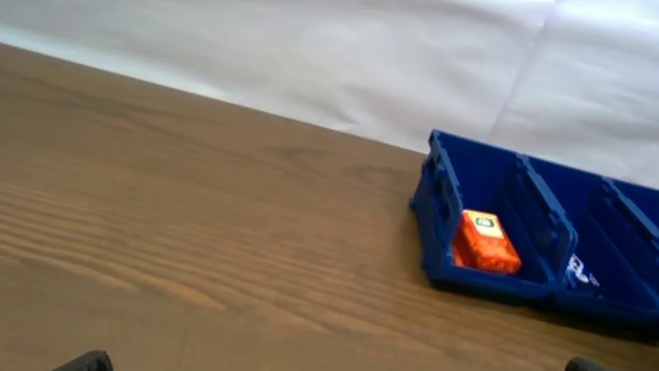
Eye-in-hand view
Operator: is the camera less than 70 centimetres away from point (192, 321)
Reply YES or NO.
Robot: YES
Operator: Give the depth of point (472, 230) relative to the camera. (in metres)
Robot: around 0.399 metres
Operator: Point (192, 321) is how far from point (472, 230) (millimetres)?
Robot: around 243 millimetres
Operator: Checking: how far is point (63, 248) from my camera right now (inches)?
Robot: around 12.8 inches
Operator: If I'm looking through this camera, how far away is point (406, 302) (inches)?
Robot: around 14.4 inches
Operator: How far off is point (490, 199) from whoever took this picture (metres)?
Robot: around 0.504 metres
